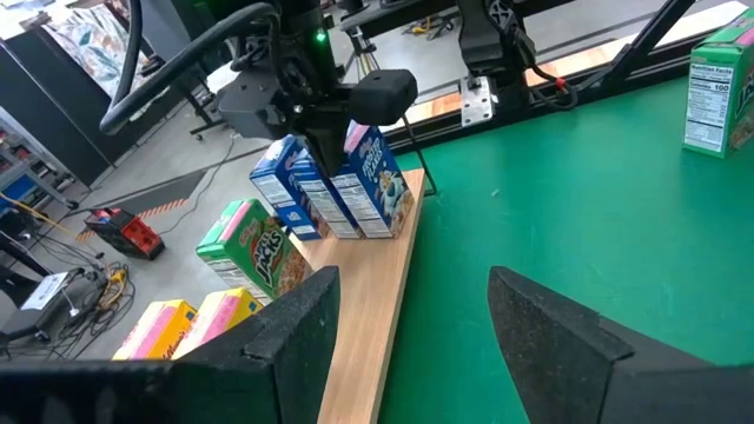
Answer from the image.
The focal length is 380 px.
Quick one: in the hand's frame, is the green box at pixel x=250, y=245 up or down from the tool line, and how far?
Down: 0.108 m

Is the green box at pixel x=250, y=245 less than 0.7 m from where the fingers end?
Yes

